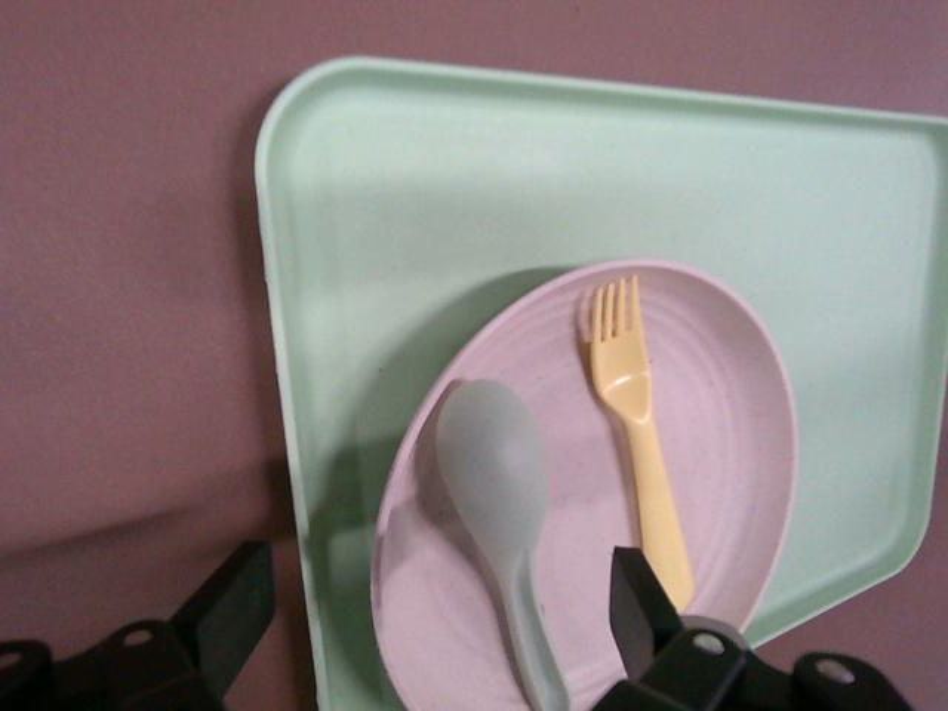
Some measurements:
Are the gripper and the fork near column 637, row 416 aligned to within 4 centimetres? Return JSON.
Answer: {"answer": false}
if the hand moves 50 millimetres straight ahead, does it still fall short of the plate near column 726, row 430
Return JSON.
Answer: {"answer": true}
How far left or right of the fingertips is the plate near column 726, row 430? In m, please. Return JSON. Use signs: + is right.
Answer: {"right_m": 0.125}
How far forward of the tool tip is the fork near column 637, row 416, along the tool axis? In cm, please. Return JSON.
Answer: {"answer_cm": 6.8}
